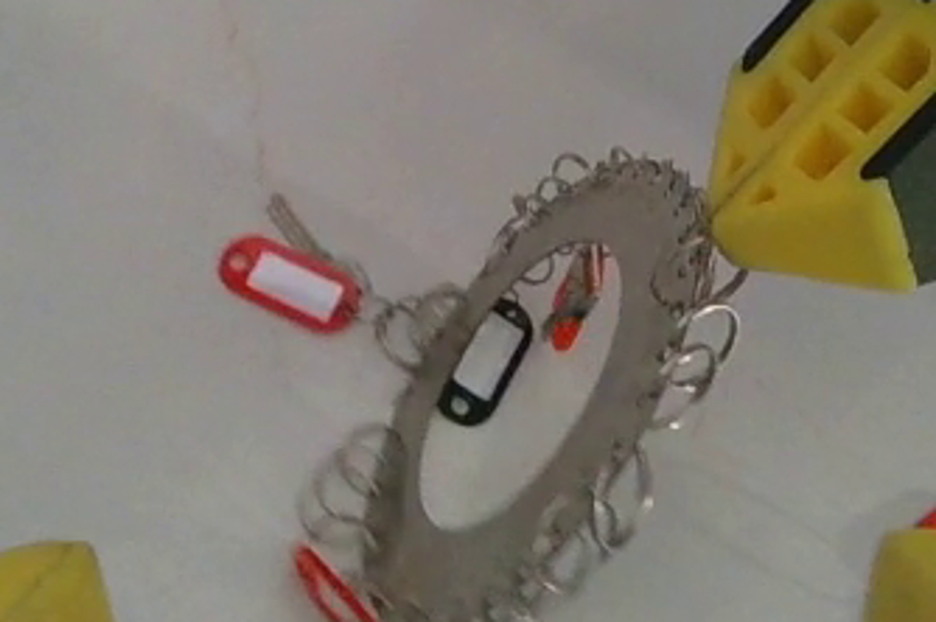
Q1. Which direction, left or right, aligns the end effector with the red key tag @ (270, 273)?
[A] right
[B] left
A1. B

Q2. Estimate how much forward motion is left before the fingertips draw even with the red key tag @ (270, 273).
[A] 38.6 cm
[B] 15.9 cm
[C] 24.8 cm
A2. C

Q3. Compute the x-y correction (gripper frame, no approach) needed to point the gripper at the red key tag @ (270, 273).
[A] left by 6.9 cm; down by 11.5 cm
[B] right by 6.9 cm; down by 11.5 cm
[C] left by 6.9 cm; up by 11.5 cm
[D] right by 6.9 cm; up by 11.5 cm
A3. A

